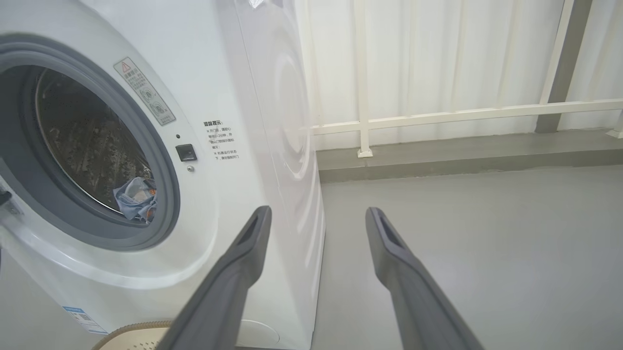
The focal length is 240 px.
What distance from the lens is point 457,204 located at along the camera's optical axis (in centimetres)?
90.5

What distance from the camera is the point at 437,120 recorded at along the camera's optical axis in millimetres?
1136

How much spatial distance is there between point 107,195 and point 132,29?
451 millimetres

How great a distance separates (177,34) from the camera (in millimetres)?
229

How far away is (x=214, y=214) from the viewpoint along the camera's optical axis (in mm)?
348

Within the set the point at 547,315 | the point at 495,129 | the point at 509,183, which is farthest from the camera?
the point at 495,129

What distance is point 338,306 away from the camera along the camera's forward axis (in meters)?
0.61

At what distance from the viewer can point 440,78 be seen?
1.09 metres

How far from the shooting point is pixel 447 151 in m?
1.15

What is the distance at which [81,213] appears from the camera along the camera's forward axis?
0.46m

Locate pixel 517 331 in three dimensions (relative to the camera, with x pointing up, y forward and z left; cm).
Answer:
(-29.4, 49.1, -44.3)

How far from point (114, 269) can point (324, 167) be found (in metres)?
0.90

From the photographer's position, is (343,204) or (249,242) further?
(343,204)

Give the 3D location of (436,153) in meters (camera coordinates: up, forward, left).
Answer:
(0.197, 1.147, -0.611)

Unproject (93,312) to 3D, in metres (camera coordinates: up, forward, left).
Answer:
(-0.281, 0.550, 0.513)

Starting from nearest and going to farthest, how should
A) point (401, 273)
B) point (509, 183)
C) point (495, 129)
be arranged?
point (401, 273) < point (509, 183) < point (495, 129)

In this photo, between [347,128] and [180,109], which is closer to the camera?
[180,109]

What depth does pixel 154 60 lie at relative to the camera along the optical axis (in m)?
0.24

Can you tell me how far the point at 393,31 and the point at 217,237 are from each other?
1142 mm

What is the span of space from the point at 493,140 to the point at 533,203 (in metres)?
0.48

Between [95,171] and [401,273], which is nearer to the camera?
[401,273]

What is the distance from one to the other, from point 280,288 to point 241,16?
0.38m

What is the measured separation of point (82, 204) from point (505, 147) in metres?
1.54
